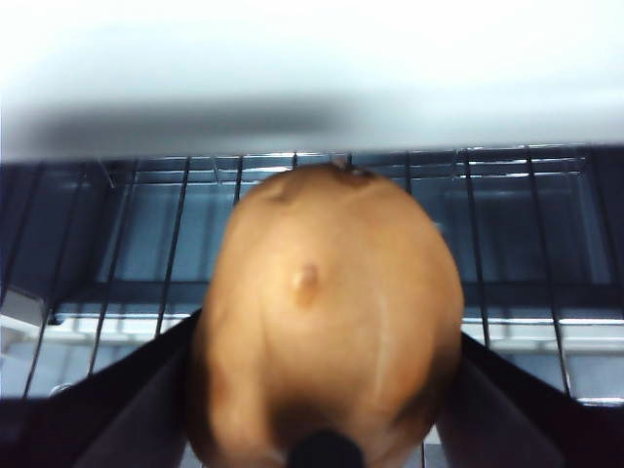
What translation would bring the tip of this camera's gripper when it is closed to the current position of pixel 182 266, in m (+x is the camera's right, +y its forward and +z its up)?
(-0.072, 0.098, 0.008)

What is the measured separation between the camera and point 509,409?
0.082 meters

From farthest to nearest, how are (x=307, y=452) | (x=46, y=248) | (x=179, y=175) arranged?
(x=179, y=175) → (x=46, y=248) → (x=307, y=452)

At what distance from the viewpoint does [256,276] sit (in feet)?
0.261

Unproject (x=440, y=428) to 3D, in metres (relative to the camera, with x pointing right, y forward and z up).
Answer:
(0.030, 0.112, -0.050)

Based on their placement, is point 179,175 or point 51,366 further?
point 179,175

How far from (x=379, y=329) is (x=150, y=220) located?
0.199 metres

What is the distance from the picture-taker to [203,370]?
0.088 metres

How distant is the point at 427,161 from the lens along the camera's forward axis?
0.241m

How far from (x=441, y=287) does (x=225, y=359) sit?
0.044 m

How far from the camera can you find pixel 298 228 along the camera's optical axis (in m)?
0.080

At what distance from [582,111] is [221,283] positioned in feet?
0.217

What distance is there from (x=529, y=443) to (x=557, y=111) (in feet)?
0.187

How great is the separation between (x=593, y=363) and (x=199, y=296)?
0.179 meters

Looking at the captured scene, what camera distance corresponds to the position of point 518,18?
0.161 ft

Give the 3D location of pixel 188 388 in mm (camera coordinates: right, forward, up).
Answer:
(-28, 95, -33)

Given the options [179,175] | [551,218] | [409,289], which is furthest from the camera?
[179,175]

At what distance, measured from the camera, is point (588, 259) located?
8.15 inches

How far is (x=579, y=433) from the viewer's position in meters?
0.064

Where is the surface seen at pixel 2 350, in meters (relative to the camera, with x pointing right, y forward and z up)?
(-0.147, 0.204, -0.055)

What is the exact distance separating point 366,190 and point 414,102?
0.036 m

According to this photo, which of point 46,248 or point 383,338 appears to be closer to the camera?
point 383,338

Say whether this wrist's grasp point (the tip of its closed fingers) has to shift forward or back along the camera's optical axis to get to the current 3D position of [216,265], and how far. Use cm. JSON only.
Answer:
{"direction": "back", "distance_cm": 4.2}

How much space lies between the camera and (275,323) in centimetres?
7.6

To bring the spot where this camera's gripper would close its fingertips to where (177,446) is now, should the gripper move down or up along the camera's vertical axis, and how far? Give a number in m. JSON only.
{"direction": "down", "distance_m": 0.023}

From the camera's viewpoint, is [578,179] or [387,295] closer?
[387,295]

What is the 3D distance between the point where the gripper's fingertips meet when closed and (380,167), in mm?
132
